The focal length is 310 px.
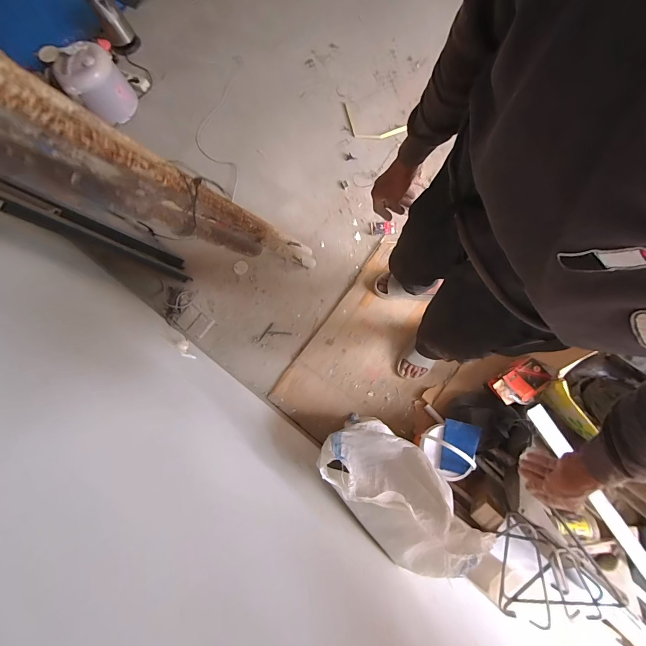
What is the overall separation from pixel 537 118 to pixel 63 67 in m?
1.88

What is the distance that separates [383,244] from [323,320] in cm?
40.2

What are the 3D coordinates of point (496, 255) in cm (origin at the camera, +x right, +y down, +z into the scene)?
(20.1, -7.8, 35.4)

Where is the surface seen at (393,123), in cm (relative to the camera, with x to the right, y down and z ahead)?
(32.3, -90.8, 139.4)

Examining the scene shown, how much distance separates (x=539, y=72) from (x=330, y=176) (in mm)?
1293

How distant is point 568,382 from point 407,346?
19.17 inches

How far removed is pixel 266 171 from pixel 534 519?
60.08 inches

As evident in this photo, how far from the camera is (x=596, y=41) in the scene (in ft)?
0.50

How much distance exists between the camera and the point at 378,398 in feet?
3.71

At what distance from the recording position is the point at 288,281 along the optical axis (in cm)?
129.1

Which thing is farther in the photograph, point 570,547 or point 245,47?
point 245,47

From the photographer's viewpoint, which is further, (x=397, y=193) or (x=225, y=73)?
(x=225, y=73)

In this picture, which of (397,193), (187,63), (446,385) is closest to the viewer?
(397,193)

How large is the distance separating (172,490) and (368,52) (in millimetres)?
1971

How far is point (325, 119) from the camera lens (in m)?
1.42

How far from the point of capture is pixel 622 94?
0.494 feet

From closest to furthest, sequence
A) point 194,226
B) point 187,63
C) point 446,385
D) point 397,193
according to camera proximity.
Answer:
point 194,226, point 397,193, point 446,385, point 187,63

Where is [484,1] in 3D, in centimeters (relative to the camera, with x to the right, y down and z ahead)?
(14.5, -28.9, 27.6)

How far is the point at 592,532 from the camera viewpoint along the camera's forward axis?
797 millimetres

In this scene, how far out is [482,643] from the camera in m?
0.67

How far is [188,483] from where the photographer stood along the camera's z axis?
66.8 cm

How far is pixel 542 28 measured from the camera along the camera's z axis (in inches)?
6.92

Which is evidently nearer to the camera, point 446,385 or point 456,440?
point 456,440
